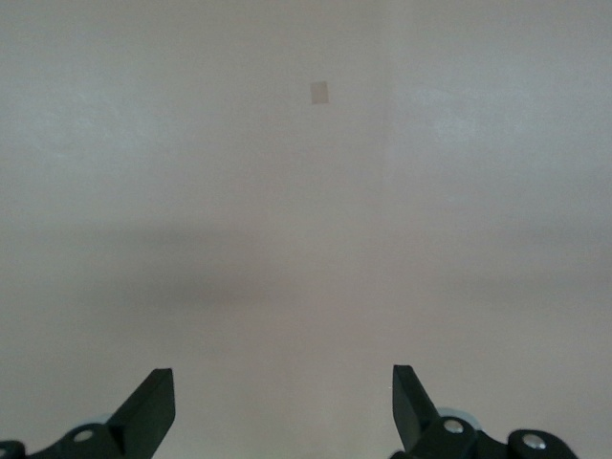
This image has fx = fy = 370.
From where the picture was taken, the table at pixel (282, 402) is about 61.3 cm away.
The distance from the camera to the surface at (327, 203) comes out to 54.9 cm.
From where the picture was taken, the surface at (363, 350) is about 59.3 cm away.
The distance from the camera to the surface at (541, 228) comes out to 54.9 cm.
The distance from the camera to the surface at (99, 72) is 51.9 cm.
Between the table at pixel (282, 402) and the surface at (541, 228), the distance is 49.0 cm.
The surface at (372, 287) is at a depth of 57.2 cm.
